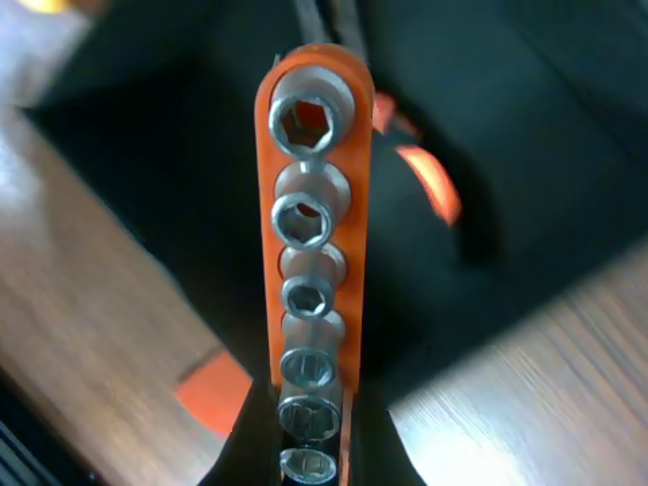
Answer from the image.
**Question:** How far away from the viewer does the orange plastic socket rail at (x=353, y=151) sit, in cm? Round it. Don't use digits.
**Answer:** Seven centimetres

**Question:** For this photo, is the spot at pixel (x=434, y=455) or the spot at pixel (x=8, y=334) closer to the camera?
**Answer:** The spot at pixel (x=434, y=455)

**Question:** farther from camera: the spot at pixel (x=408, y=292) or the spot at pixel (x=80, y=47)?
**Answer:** The spot at pixel (x=408, y=292)

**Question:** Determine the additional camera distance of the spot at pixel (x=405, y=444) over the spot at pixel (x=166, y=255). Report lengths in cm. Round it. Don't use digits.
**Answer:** Seven centimetres

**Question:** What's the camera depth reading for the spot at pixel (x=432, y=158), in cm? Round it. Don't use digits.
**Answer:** Twenty-two centimetres

